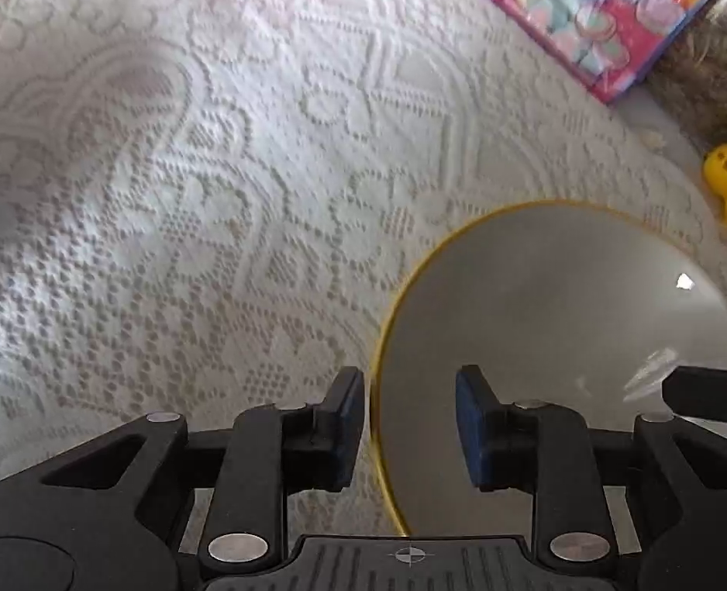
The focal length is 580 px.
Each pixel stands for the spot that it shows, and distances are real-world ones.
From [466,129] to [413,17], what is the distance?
8.7 cm

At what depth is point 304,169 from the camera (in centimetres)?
26.0

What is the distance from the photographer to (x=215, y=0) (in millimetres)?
293

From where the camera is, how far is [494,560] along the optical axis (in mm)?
61

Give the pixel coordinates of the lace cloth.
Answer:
(221,131)

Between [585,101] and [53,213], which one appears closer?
[53,213]

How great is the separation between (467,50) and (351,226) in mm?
148

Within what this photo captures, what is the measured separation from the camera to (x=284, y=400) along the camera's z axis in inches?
8.55

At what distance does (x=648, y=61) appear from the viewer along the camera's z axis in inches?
11.95

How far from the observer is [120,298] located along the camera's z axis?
21.7 cm

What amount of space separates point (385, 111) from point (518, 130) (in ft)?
0.251

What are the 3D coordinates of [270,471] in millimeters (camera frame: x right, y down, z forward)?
(-14, 26, 82)

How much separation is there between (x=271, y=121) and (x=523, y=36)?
178 mm

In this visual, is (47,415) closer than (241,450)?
No

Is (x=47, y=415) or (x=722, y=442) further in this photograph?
(x=47, y=415)

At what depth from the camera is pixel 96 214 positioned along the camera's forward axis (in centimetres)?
22.9

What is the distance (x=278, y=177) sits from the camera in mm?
256

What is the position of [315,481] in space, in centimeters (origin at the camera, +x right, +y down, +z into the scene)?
(-0.9, 3.4, 10.2)
